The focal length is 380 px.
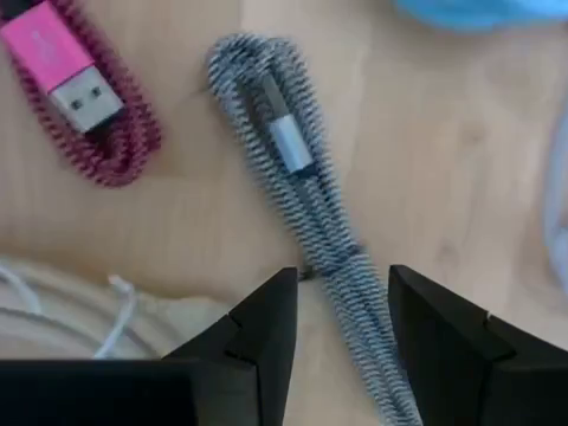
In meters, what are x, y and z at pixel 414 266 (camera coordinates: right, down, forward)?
(0.056, 0.023, 0.160)

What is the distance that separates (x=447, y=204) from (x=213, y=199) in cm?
9.9

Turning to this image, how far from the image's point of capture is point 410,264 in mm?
159

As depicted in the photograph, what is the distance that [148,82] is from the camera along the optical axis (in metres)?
0.121

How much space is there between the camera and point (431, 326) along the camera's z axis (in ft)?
0.246

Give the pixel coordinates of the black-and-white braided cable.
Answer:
[303,201]

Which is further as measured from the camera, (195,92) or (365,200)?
(365,200)

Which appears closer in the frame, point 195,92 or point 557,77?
point 195,92

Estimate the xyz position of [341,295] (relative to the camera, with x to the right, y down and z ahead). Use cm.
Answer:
(2.1, 2.9, 13.6)

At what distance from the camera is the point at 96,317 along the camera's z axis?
12.3 cm

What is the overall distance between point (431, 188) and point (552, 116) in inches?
2.89

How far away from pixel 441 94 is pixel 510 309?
110mm

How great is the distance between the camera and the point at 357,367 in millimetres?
144

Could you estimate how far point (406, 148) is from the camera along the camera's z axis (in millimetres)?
151

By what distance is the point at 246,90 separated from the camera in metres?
0.120

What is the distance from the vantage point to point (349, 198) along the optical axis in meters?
0.147

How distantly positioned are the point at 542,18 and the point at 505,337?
0.126m

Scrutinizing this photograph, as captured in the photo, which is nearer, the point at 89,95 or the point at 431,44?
the point at 89,95
